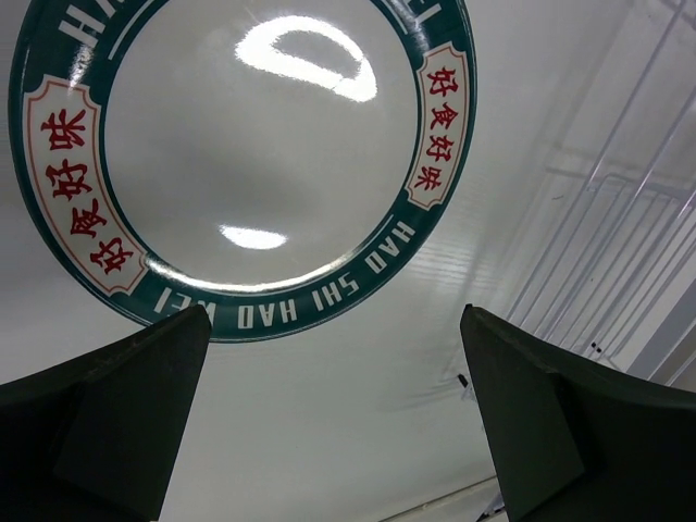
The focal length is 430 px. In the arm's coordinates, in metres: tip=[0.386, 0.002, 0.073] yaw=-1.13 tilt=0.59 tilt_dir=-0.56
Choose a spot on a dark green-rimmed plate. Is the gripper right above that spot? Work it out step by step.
Dark green-rimmed plate: pixel (250, 152)
Spot straight below the gripper: (270, 239)
Gap right in the image ≈ -0.005 m
Gap up in the image ≈ 0.042 m
Image right, in the arm's axes = (cos(yaw), sin(yaw)) = (cos(-1.13), sin(-1.13)) = (0.427, -0.904)
Image up, in the arm's axes = (-sin(yaw), cos(yaw)) = (0.904, 0.427)
Move = gap right × image right + gap up × image up = -0.005 × (0.427, -0.904) + 0.042 × (0.904, 0.427) = (0.036, 0.022) m
Target = tip + move = (0.386, 0.002) + (0.036, 0.022) = (0.422, 0.024) m
Distance to move = √(0.036² + 0.022²) = 0.042 m
Lined up (within 0.02 m)? 0.042 ≥ 0.02, so no
